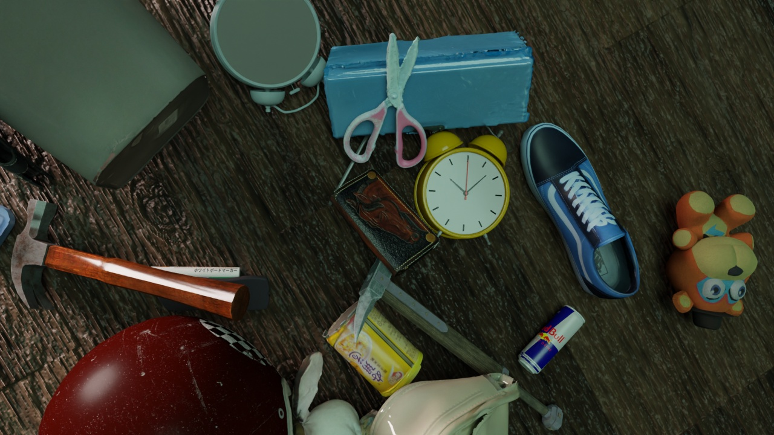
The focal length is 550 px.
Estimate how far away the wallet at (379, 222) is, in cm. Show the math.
Edge pixels: (348, 181), (418, 260)
True size across the view ≈ 12.3 cm
Size in the image = √((418 − 348)² + (260 − 181)²) = 106 px
Distance from the camera = focal length × true size ÷ size in the image = 550 × 12.3 ÷ 106 = 63.8 cm
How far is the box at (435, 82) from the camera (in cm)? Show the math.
Edge pixels: (323, 92), (532, 74)
True size across the view ≈ 24.8 cm
Size in the image = √((532 − 323)² + (92 − 74)²) = 210 px
Distance from the camera = focal length × true size ÷ size in the image = 550 × 24.8 ÷ 210 = 65.0 cm
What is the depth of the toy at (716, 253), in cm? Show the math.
Edge pixels: (727, 197), (716, 329)
True size across the view ≈ 17.2 cm
Size in the image = √((727 − 716)² + (329 − 197)²) = 132 px
Distance from the camera = focal length × true size ÷ size in the image = 550 × 17.2 ÷ 132 = 71.7 cm
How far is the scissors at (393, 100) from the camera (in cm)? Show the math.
Edge pixels: (415, 37), (400, 167)
True size across the view ≈ 14.5 cm
Size in the image = √((415 − 400)² + (167 − 37)²) = 131 px
Distance from the camera = focal length × true size ÷ size in the image = 550 × 14.5 ÷ 131 = 60.9 cm
